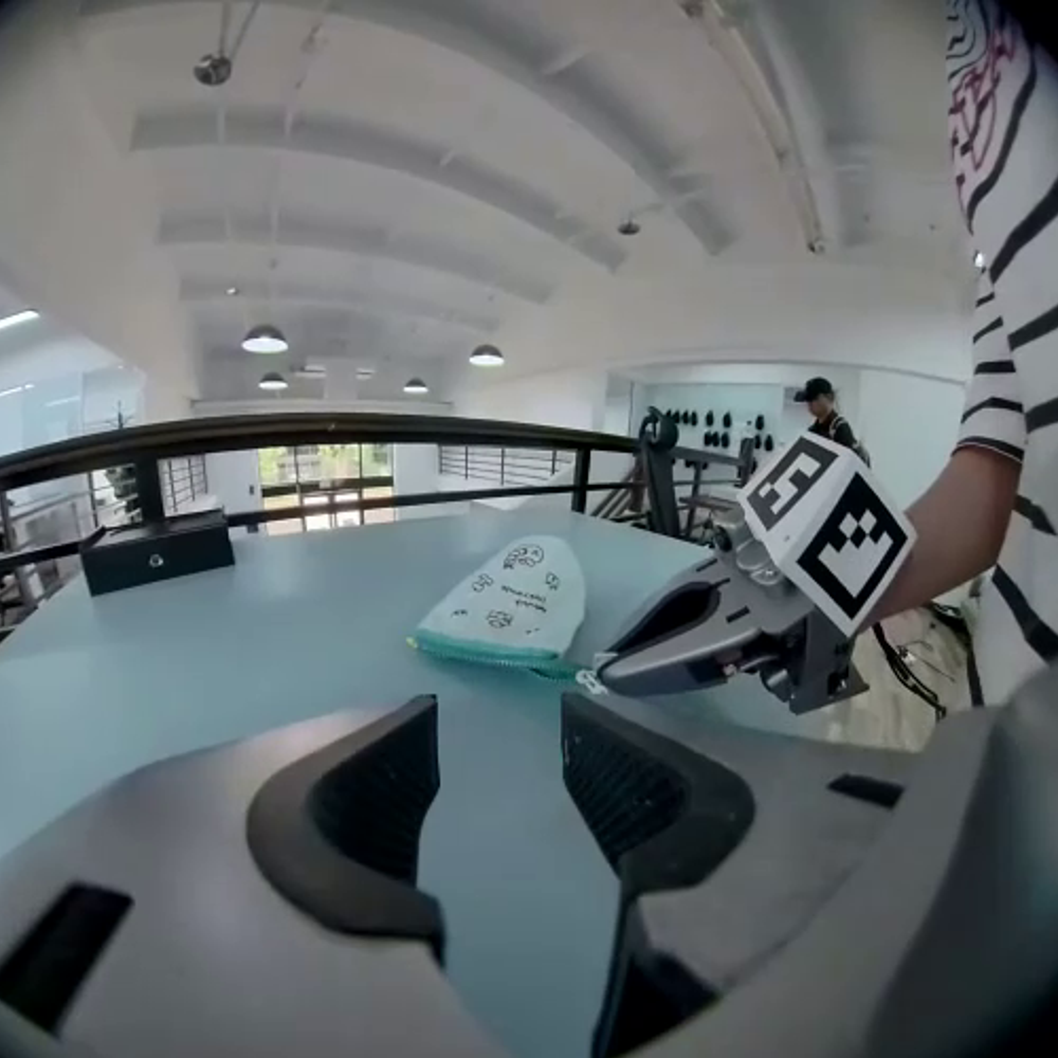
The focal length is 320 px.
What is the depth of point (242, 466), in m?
4.975
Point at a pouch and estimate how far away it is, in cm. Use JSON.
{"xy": [513, 599], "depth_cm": 29.8}
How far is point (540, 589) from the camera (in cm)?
30.8
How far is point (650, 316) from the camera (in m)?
3.745
